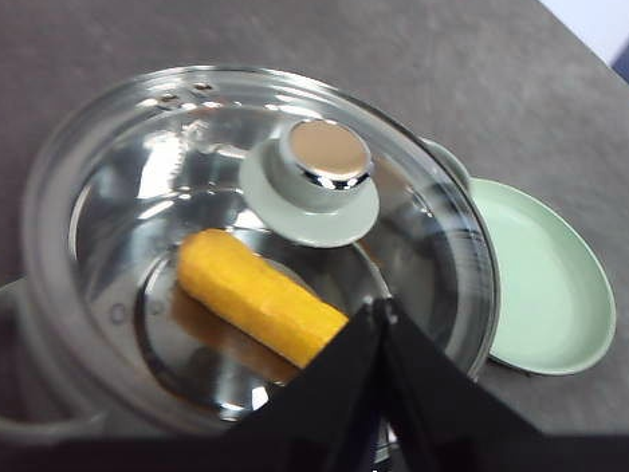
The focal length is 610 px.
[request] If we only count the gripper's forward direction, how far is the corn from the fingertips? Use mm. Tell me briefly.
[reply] 183 millimetres from the fingertips.
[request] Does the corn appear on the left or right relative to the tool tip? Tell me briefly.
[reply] Left, I think.
